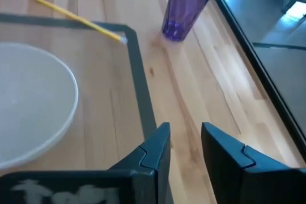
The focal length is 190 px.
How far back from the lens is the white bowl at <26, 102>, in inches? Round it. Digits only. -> 10
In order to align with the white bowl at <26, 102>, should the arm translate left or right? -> left
